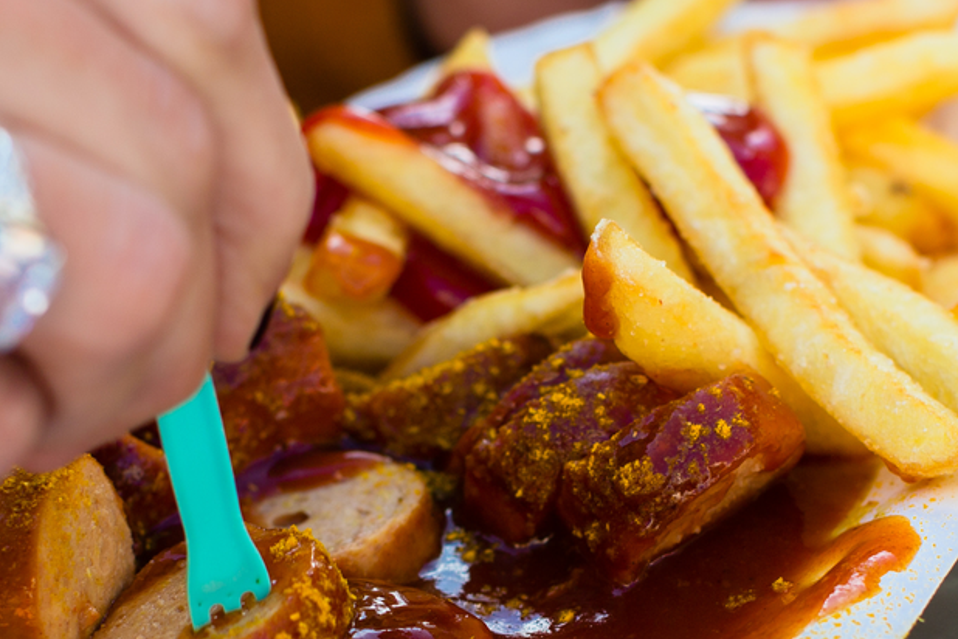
1. Depth to point (93, 633), please.
About 26.8 cm from the camera.
2. Tell me the distance between the camera and the french fry at (777, 279).
Around 29.9 cm.
3. How much more remote from the camera is point (520, 205) than point (0, 89)?
14.0 cm, approximately.
4. From this vantage point, how far off is the teal plastic fork?
About 26.0 cm from the camera.
5. what's the real distance the teal plastic fork at (210, 511) to the pile of french fries at (710, 230)
Close to 9.0 cm.
6. Looking at this photo, what's the depth of the pile of french fries?
Roughly 31.1 cm from the viewpoint.
